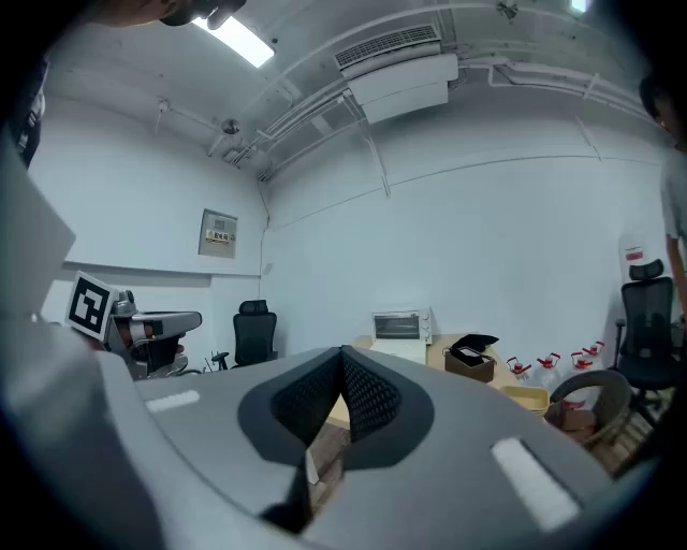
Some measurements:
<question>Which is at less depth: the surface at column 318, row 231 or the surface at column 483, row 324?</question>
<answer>The surface at column 483, row 324 is the nearer one.</answer>
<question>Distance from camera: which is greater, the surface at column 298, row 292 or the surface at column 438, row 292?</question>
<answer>It would be the surface at column 298, row 292.</answer>
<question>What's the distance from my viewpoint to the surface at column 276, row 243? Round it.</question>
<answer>2.1 metres or so.</answer>
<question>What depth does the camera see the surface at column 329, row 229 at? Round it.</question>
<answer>The depth is 1.7 metres.</answer>
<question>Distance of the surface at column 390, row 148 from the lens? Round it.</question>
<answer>Estimated at 1.4 metres.</answer>
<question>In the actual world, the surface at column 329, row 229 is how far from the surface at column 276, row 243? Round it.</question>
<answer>I get 0.9 metres.</answer>
